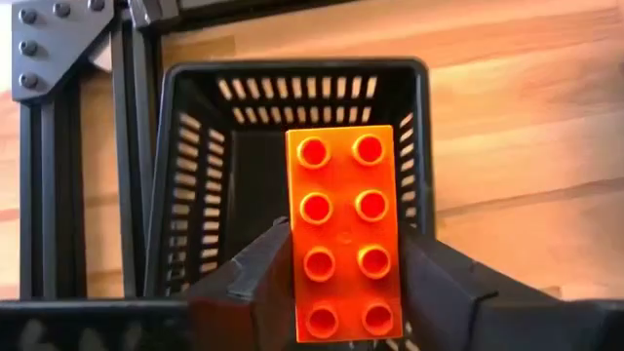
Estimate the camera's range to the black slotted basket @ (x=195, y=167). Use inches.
6.0 inches
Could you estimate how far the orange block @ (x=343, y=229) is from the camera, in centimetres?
9.3 centimetres
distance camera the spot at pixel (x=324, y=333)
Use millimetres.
91 millimetres
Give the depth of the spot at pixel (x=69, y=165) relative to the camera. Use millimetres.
182 millimetres
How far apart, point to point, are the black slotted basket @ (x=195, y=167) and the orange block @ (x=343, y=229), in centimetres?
9.2 centimetres
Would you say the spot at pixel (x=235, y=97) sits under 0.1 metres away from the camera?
no
